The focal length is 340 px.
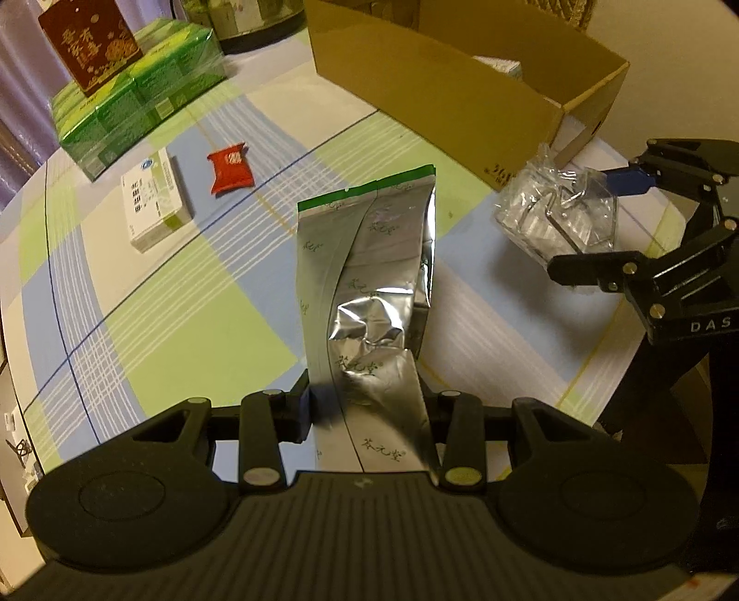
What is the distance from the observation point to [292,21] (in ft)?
1.294

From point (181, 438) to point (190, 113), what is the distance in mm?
480

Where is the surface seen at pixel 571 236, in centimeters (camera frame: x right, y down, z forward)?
(11.6, -3.8, 18.0)

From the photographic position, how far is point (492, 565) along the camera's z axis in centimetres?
3.8

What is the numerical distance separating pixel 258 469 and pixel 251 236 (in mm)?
276

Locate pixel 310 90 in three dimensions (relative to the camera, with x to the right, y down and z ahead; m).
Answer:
(-0.092, -0.277, 0.383)

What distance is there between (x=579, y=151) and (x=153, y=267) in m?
0.499

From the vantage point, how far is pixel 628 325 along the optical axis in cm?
26.1

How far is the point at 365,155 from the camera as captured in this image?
1.106 ft

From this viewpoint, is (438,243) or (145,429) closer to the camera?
(145,429)

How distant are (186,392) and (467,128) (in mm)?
346

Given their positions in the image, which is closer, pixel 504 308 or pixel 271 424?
pixel 271 424

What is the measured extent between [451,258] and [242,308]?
0.186 metres

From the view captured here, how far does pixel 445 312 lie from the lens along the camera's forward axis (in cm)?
27.4

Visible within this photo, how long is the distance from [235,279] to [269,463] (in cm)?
25.2

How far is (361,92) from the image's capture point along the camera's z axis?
355mm

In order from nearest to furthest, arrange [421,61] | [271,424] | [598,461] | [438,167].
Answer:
[598,461]
[271,424]
[421,61]
[438,167]

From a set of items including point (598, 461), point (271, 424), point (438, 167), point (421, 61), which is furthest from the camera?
point (438, 167)

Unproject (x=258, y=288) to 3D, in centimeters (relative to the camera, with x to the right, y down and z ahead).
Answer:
(-10.5, -1.0, 28.4)

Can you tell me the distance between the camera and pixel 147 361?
259mm

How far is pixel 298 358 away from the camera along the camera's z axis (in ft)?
0.860

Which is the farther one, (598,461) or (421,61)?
(421,61)

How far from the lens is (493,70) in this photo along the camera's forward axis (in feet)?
0.694
